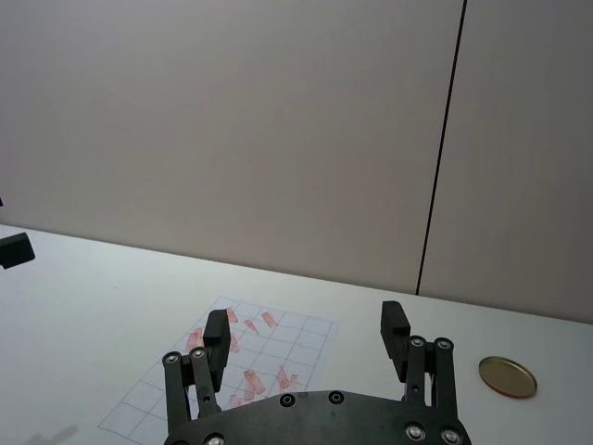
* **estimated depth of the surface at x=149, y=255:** 72.1 centimetres.
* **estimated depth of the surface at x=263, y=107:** 62.2 centimetres.
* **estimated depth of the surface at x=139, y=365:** 46.7 centimetres.
